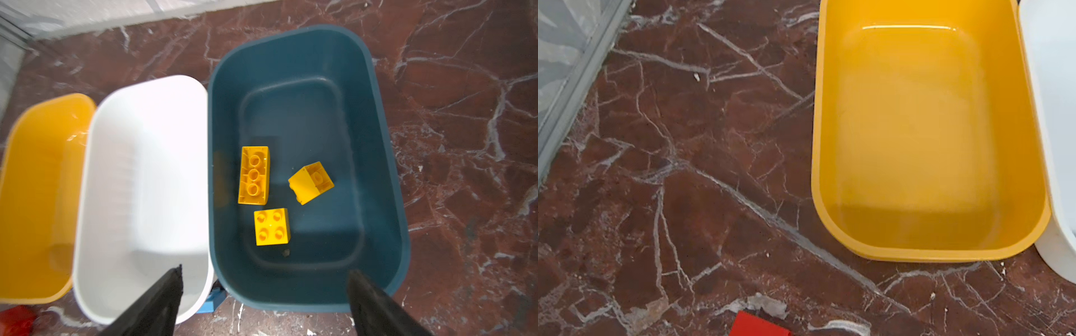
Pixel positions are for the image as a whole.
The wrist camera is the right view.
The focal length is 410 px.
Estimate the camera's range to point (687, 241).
Approx. 34.6 cm
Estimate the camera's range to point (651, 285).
Approx. 33.5 cm
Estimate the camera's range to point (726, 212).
Approx. 35.2 cm
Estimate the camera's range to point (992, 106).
Approx. 35.3 cm
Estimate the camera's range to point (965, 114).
Approx. 36.1 cm
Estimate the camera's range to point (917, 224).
Approx. 32.7 cm
